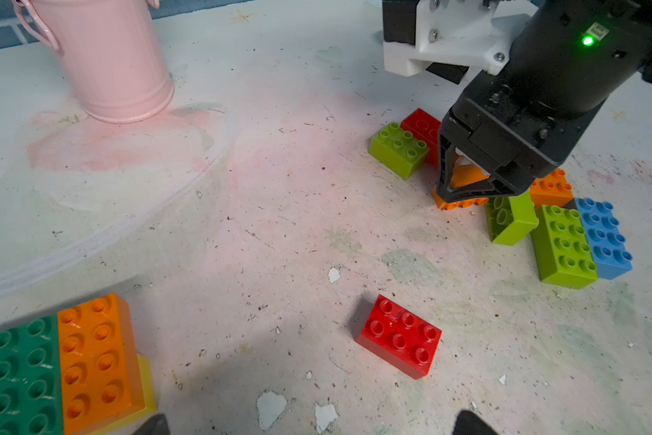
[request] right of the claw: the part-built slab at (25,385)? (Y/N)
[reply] N.
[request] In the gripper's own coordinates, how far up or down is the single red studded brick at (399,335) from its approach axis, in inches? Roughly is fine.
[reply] Down by 2 in.
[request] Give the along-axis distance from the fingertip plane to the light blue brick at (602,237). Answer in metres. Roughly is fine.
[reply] 0.16 m.
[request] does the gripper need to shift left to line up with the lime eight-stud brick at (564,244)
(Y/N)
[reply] N.
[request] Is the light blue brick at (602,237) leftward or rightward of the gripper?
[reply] Right.
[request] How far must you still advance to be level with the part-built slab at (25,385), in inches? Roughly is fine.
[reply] 2 in.
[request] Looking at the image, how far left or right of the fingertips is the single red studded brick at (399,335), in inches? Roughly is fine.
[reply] Right by 2 in.
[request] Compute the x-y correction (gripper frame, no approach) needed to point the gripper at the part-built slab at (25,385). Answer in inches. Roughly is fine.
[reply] Left by 6 in, down by 2 in.
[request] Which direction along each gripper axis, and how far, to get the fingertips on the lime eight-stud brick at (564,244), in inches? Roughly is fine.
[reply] Right by 8 in, down by 1 in, forward by 6 in.
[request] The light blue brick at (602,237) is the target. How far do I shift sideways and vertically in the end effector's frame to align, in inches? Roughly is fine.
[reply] Right by 9 in, down by 1 in.
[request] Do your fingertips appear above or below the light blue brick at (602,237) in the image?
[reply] Below.
